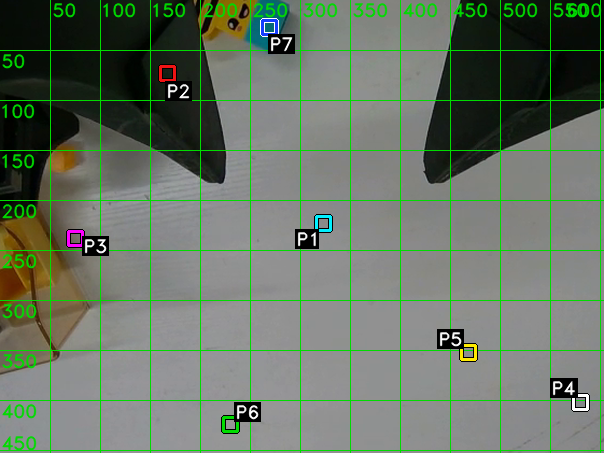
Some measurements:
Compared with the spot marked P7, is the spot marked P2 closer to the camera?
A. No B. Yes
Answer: B.
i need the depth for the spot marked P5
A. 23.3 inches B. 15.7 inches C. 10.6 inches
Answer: B.
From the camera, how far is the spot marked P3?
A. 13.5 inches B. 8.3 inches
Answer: A.
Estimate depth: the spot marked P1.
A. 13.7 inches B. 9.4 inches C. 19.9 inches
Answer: A.
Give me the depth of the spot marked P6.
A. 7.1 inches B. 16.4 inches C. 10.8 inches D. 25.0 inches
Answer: B.
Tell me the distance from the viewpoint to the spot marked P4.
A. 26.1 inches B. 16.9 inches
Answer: B.
